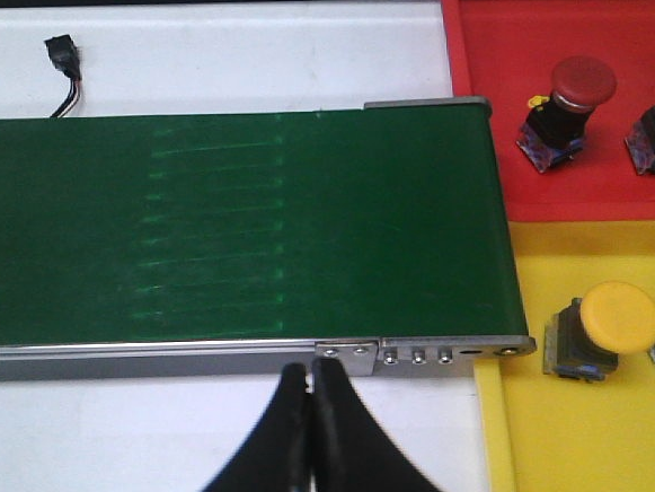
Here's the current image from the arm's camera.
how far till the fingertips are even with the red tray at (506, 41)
39.5 cm
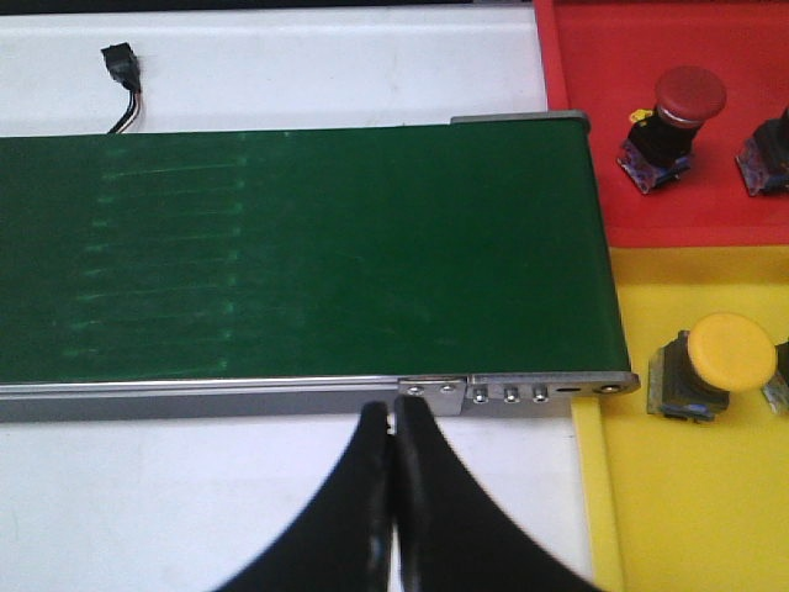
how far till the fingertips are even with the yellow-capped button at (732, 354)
15.1 cm
